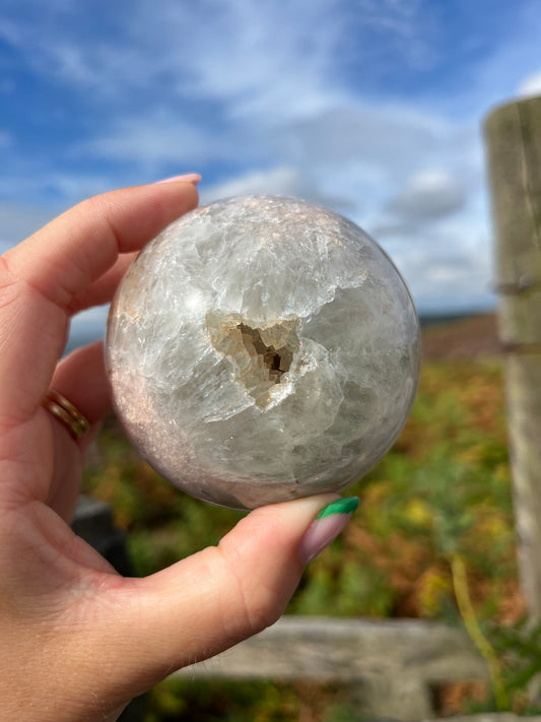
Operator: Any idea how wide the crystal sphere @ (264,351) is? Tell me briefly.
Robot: Looks like 3 in.
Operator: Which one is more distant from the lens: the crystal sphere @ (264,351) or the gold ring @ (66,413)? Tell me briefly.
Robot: Probably the gold ring.
